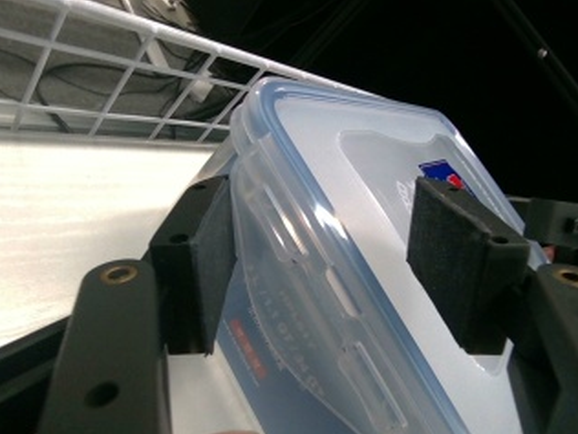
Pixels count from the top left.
Estimate how far the surface at (75, 367) lies from the surface at (507, 304) in the physical scene. Round it.
Answer: 8 centimetres
What is the true 3D distance from the surface at (480, 277) to the surface at (156, 290)? Round it.
Answer: 6 centimetres
The surface at (2, 359) closer than the surface at (489, 347)? True or false?
Answer: True
Could you estimate how far the surface at (553, 295) is from the camera? Round it.
Answer: 6 centimetres
What depth would a depth sensor at the camera report for the surface at (480, 277)? Round it.
Answer: 8 centimetres
Please tell me the depth of the surface at (156, 290) as seen from the camera. Round it.
Answer: 7 centimetres
